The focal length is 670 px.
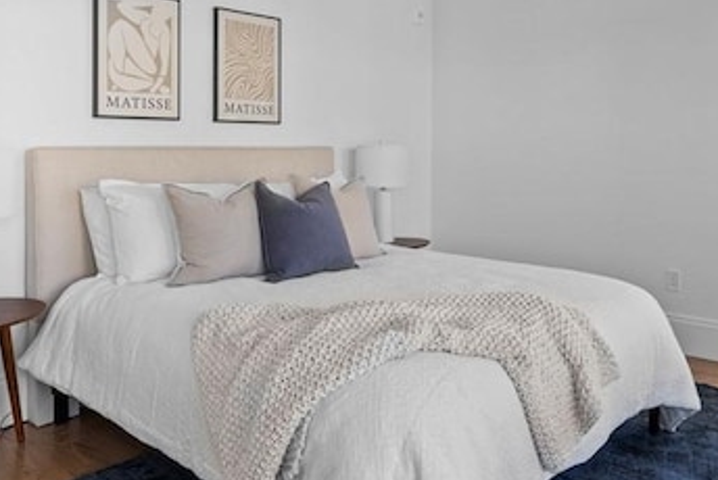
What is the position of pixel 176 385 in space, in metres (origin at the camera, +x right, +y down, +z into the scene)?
(-0.55, 0.44, 2.25)

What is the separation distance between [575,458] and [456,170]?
287 cm

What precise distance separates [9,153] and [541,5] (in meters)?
3.03

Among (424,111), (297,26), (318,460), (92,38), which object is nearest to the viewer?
(318,460)

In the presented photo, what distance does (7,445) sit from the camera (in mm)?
2954

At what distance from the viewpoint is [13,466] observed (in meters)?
2.76

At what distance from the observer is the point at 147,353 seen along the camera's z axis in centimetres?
242

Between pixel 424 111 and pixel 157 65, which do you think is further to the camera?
pixel 424 111

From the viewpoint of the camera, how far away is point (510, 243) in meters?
4.40

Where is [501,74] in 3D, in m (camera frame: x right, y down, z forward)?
(0.96, -1.11, 4.31)

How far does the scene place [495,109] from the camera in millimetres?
4378

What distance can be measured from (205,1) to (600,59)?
2.26 m

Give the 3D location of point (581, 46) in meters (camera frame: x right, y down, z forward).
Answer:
(1.37, -1.18, 3.87)

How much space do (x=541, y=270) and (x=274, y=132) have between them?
184 cm

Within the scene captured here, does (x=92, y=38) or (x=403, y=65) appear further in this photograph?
(x=403, y=65)

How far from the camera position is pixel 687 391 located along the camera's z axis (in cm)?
252

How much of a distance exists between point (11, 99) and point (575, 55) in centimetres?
296

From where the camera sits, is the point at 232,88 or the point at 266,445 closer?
the point at 266,445

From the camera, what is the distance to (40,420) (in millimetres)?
3120

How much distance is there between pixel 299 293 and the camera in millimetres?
2634

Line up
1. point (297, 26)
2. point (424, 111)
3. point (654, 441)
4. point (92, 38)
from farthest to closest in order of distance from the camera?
point (424, 111) → point (297, 26) → point (92, 38) → point (654, 441)

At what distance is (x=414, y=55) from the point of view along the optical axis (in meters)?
4.62

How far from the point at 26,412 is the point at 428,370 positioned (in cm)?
215
